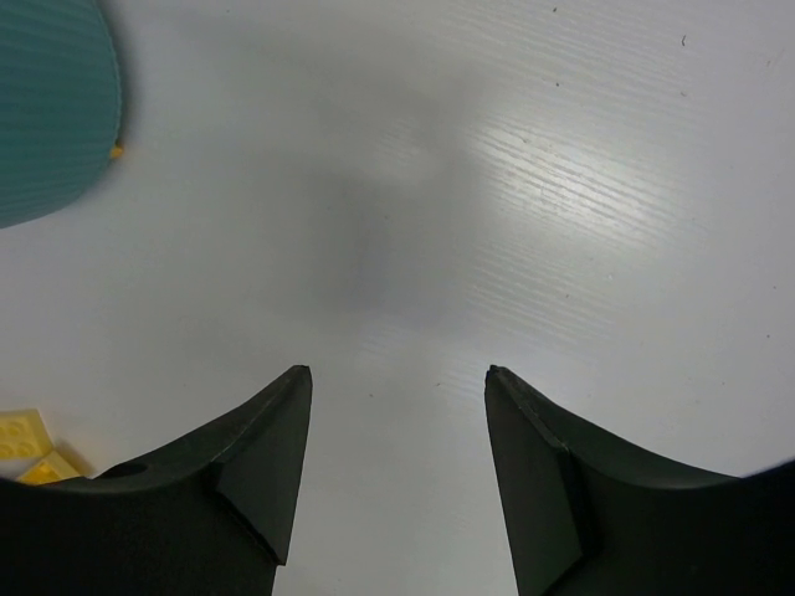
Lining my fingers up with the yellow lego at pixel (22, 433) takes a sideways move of 24.9 centimeters left.
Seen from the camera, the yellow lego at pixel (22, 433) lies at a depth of 31.8 centimeters.
